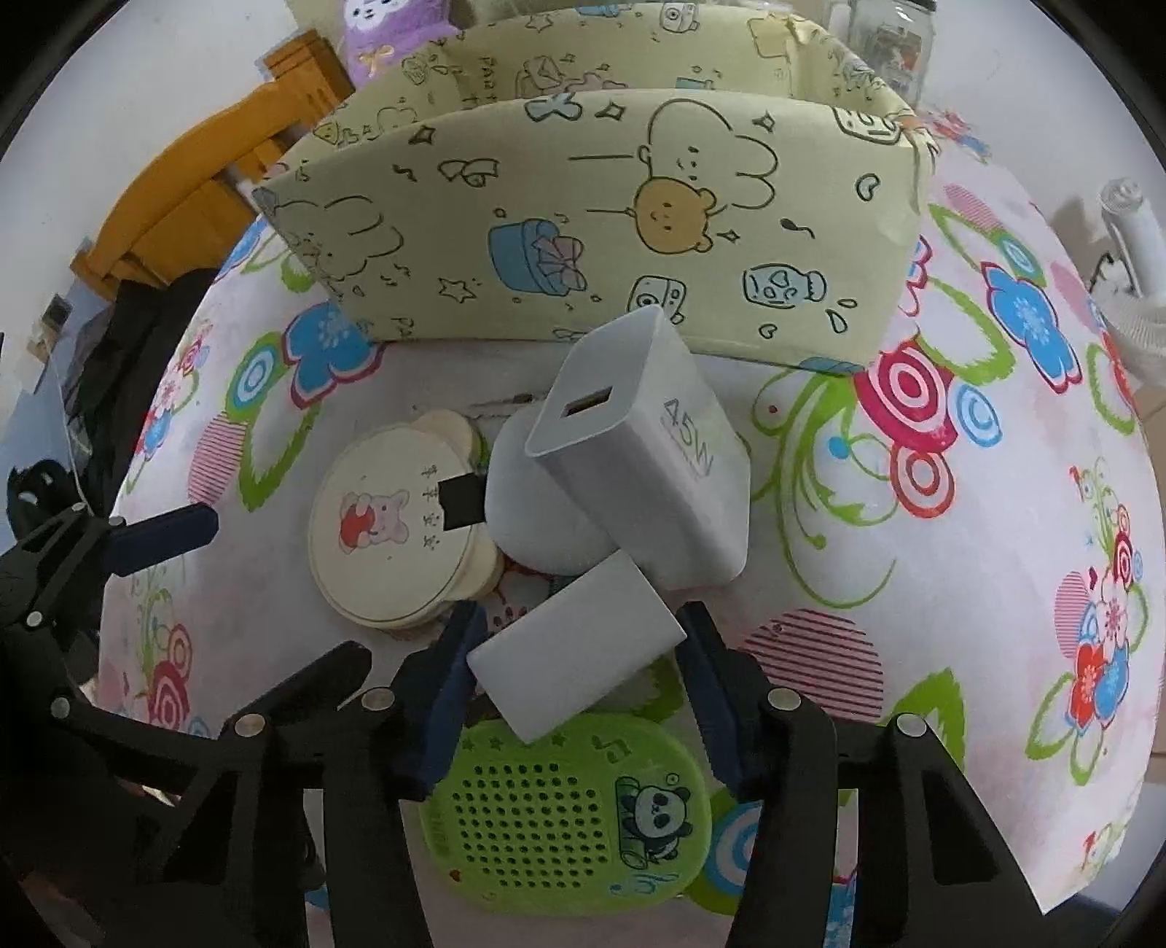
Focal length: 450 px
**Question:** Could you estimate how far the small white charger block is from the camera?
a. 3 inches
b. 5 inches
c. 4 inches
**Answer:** c

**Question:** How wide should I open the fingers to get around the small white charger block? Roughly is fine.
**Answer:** 1 inch

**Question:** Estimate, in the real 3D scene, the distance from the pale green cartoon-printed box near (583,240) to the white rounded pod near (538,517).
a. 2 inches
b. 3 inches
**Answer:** b

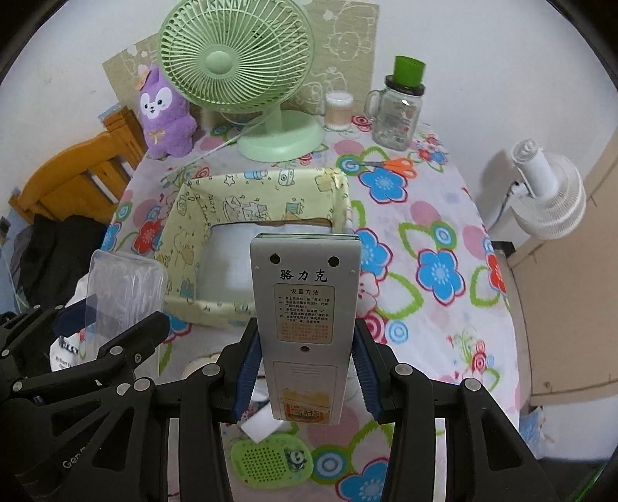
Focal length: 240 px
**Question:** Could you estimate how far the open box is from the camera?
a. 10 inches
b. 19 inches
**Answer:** a

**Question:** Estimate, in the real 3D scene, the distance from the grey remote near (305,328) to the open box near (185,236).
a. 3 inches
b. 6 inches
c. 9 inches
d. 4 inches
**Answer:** c

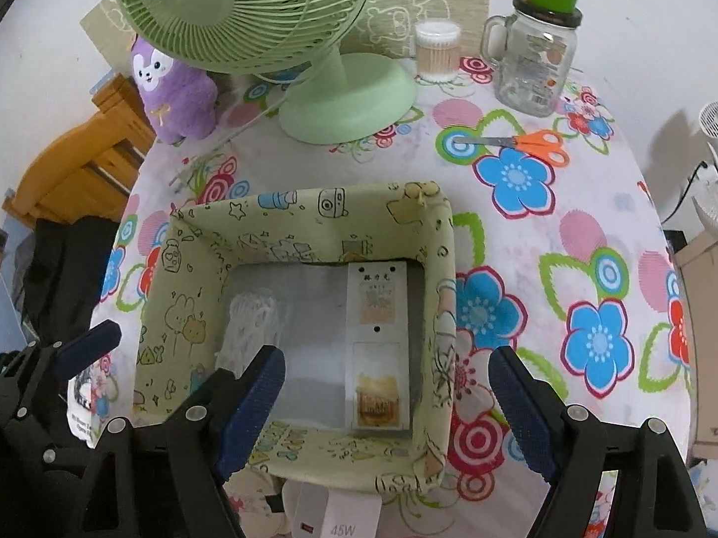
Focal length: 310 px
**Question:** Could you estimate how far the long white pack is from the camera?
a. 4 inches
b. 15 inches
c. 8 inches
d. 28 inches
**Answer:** c

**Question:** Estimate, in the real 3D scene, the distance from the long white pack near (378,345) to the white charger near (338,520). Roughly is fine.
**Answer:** 5 inches

